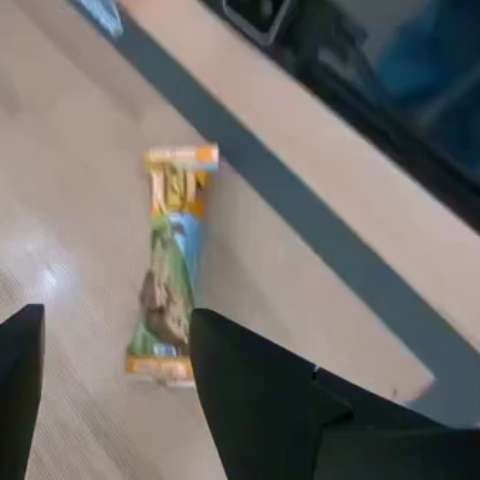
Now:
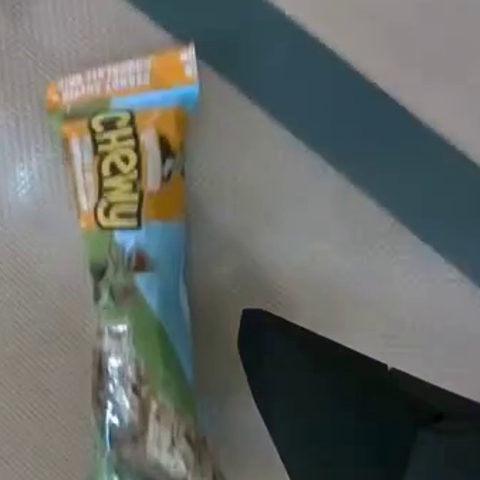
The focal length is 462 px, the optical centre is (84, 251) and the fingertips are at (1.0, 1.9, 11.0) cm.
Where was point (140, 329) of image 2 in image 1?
[173, 261]
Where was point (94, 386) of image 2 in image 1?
[141, 290]
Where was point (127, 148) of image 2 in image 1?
[180, 182]
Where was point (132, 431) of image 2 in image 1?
[160, 308]
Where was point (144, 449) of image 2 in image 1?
[165, 319]
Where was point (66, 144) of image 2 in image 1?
[150, 176]
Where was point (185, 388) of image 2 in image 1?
[190, 291]
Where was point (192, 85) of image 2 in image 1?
[215, 164]
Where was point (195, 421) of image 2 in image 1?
[193, 312]
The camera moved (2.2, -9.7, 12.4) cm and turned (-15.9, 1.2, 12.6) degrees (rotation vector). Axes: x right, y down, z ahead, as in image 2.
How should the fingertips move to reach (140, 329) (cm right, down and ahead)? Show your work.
In image 1: (173, 261)
Lens distortion: small
With the camera's turn undone = (173, 261) rotated by (15.9, -1.2, -12.6) degrees = (152, 112)
Disparity in y = 112 - 329 = -217 px
Pixels from centre = 112 - 251 = -139 px
Depth = (focal length × move down - pixels from centre × move ahead) / disparity = (462 × (-9.7) - (-139) × 12.4) / (-217) = (-4481.4 - (-1723.6)) / (-217) = -2757.8 / (-217) = 12.7 cm
Right of the camera = (x - centre x) × depth / focal length = (140 - 84) × 12.7 / 462 = 1.5 cm
Down from the camera = (y - centre y) × depth / focal length = (329 - 251) × 12.7 / 462 = 2.1 cm
From the fingertips = (right, down, depth) - fingertips = (1.5, 2.1, 12.7) - (1.0, 1.9, 11.0) = (0.5, 0.2, 1.7) cm
Between the fingers? no
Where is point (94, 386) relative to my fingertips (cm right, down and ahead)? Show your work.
In image 1: (141, 290)
Lens distortion: small
With the camera's turn undone = (141, 290) rotated by (15.9, -1.2, -12.6) degrees = (125, 149)
Disparity in y = 149 - 386 = -237 px
Pixels from centre = 149 - 251 = -102 px
Depth = (focal length × move down - pixels from centre × move ahead) / disparity = (462 × (-9.7) - (-102) × 12.4) / (-237) = (-4481.4 - (-1264.8)) / (-237) = -3216.6 / (-237) = 13.6 cm
Right of the camera = (x - centre x) × depth / focal length = (94 - 84) × 13.6 / 462 = 0.3 cm
Down from the camera = (y - centre y) × depth / focal length = (386 - 251) × 13.6 / 462 = 4.0 cm
From the fingertips = (right, down, depth) - fingertips = (0.3, 4.0, 13.6) - (1.0, 1.9, 11.0) = (-0.7, 2.1, 2.6) cm
Between the fingers? no
